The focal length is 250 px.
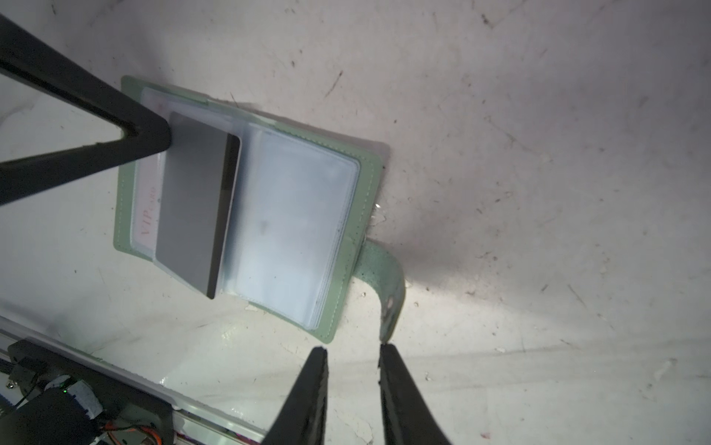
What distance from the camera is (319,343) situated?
15.6 cm

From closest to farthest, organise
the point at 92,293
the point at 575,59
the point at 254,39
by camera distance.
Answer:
1. the point at 575,59
2. the point at 254,39
3. the point at 92,293

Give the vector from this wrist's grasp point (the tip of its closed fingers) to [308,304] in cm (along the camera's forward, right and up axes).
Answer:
(5.5, -2.6, 0.2)

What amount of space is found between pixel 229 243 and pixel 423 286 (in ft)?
0.384

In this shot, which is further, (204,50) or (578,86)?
(204,50)

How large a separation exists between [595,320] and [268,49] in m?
0.192

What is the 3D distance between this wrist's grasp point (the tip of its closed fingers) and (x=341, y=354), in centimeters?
6.5

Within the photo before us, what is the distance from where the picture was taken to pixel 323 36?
0.369 feet

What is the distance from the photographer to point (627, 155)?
0.315ft

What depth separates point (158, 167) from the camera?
154 mm

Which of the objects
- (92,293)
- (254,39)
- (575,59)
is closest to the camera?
(575,59)

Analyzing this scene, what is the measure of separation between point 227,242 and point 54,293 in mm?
199

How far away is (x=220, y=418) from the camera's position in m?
0.201

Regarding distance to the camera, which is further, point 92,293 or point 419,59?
point 92,293

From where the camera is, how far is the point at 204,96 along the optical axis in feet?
0.441

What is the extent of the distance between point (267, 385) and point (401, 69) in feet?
0.660

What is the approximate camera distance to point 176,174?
146 mm

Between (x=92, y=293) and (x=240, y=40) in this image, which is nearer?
(x=240, y=40)

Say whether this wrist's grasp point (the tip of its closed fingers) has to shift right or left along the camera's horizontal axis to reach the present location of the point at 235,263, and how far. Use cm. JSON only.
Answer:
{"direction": "left", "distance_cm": 7.3}

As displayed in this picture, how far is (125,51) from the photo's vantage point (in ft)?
0.462

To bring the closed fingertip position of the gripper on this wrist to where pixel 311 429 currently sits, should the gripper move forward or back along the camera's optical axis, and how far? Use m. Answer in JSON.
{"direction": "back", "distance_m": 0.030}

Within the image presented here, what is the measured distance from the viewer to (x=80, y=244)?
0.630 ft

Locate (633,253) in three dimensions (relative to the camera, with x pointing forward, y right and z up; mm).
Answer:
(103, 117, -14)

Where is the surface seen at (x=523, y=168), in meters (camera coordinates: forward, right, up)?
(0.106, 0.073, 0.019)

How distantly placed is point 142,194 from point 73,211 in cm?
7.5

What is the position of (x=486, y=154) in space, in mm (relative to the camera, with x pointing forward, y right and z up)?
(108, 59, 25)

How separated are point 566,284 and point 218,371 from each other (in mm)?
224
